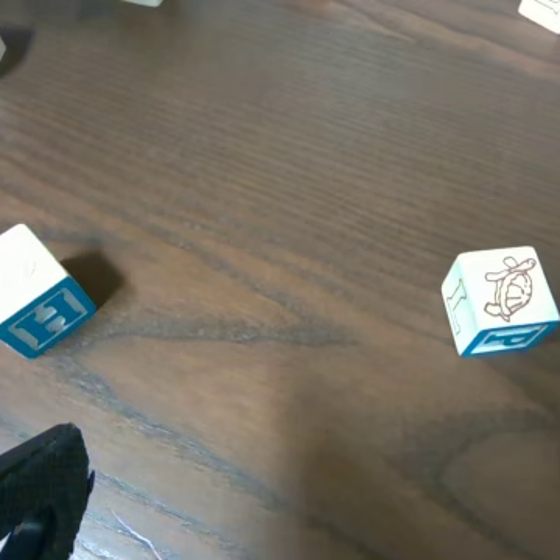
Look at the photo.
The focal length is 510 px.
The gap from the gripper tips to the block seen at <30, 304> is around 0.124 m.
